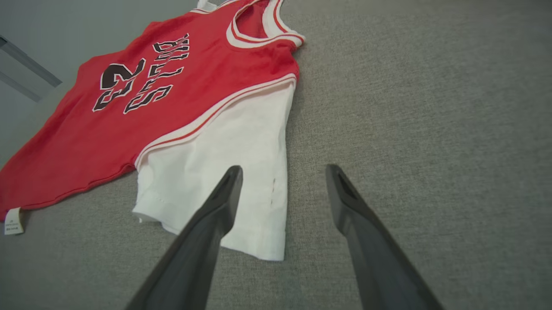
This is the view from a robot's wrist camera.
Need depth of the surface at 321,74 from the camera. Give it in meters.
The depth is 0.181 m.
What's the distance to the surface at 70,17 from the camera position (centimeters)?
About 67.2 cm.
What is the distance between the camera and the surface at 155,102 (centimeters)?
It's 23.8 cm away.
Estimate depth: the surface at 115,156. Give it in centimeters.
21.6 cm from the camera.
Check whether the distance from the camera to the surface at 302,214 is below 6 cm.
no
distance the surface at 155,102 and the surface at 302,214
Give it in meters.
That's roughly 0.207 m.
